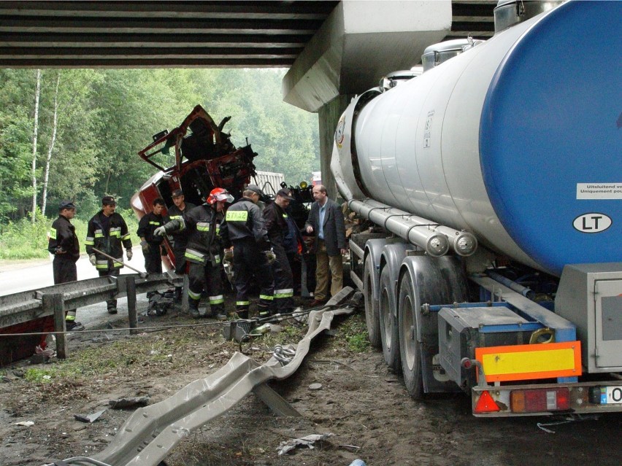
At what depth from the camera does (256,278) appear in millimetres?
10648

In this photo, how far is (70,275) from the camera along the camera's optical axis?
9.96 m

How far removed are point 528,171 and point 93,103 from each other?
3138 cm

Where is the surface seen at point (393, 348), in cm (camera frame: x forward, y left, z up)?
(631, -75, -106)

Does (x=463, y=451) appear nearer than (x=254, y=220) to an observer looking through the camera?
Yes

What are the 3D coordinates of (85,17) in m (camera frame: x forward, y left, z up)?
(12.20, 4.00, 3.84)

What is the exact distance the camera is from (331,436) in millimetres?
4770

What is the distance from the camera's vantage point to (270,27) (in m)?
13.2

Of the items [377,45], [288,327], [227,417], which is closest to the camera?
[227,417]

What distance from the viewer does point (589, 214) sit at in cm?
398

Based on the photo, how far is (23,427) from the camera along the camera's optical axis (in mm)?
5090

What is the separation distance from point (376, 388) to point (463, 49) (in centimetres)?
333

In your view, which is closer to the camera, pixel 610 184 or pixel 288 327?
pixel 610 184

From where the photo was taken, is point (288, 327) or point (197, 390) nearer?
point (197, 390)

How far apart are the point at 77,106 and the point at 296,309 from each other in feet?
76.7

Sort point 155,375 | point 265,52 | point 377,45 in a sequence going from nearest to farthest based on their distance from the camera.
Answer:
1. point 155,375
2. point 377,45
3. point 265,52

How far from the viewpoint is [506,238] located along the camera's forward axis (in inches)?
167

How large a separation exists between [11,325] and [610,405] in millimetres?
5790

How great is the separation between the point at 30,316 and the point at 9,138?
21.3 metres

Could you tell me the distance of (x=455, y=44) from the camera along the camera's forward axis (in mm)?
7422

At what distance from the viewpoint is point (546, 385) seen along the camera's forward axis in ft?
12.5

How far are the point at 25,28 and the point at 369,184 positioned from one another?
7355 millimetres

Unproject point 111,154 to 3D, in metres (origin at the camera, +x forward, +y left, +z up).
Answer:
(33.50, 9.73, 3.81)
